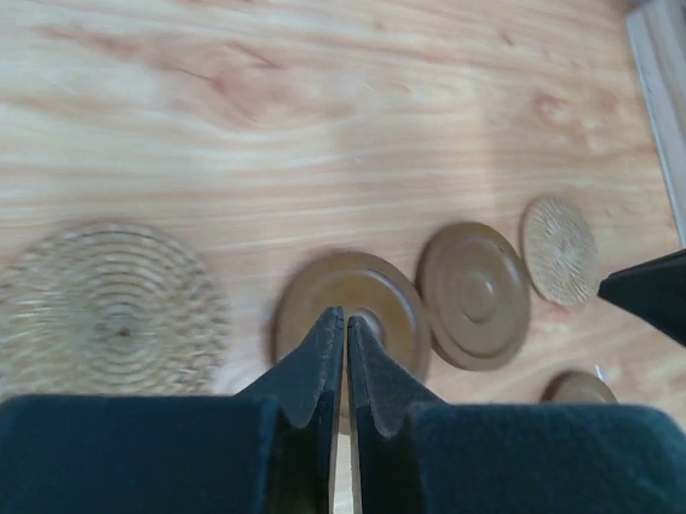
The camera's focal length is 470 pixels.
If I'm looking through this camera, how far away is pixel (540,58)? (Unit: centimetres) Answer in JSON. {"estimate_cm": 45.6}
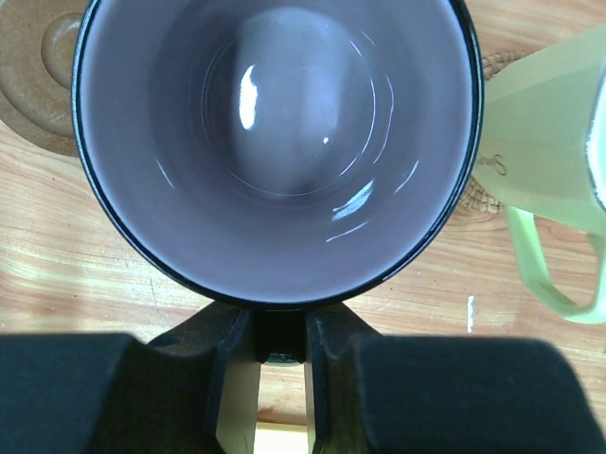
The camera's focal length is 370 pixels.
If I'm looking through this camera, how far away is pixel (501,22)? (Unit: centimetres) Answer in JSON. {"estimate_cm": 21.5}
